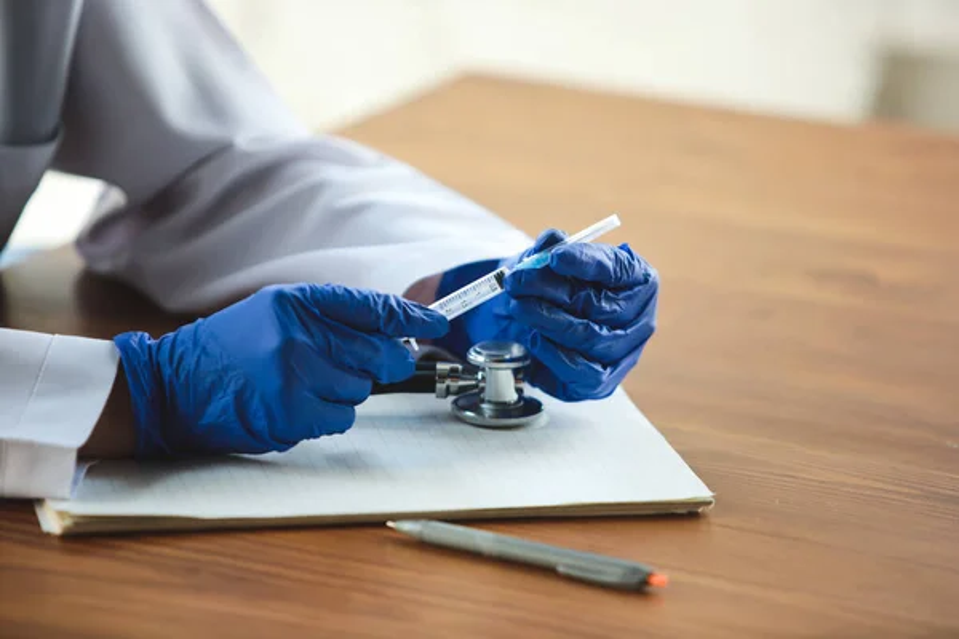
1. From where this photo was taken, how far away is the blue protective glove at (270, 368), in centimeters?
78.1 centimeters
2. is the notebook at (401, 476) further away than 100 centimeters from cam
No
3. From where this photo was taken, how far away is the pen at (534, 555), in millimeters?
734 millimeters
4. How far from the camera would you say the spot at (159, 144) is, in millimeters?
1009 millimeters
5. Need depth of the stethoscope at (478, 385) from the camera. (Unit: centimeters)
86.2 centimeters
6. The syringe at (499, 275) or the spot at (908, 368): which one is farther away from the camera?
The spot at (908, 368)
